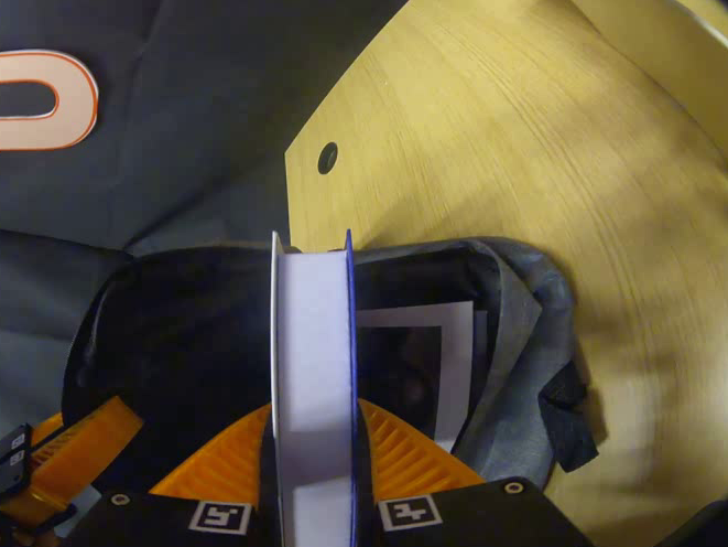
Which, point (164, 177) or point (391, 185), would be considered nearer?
point (391, 185)

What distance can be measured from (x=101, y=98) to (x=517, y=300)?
1.990 feet

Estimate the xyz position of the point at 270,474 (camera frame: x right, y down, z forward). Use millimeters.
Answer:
(-25, 68, 88)

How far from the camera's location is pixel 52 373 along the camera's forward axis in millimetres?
657

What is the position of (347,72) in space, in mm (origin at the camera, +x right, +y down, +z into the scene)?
(-13, -374, 500)

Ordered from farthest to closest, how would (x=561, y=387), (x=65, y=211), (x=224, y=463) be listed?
1. (x=65, y=211)
2. (x=561, y=387)
3. (x=224, y=463)

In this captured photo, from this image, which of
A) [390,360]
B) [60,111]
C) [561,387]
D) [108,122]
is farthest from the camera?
[108,122]

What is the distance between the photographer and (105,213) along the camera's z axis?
644mm

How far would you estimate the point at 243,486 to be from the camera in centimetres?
7.9

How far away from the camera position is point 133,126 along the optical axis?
457 mm

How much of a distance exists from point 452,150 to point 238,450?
325mm

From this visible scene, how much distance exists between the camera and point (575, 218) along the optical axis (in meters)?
0.218

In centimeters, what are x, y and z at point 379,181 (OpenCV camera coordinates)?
(2.1, -12.4, 41.3)

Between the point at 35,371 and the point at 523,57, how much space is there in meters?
1.216

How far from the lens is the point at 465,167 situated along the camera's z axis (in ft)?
1.007

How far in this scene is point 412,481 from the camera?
0.086m

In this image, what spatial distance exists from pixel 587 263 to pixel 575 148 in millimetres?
94

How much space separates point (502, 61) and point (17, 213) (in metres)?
0.969

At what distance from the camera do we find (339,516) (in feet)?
0.371

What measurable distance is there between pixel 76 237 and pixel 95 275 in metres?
0.127

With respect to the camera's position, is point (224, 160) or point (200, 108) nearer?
point (200, 108)

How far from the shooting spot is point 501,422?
0.201m

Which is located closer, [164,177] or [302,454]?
[302,454]
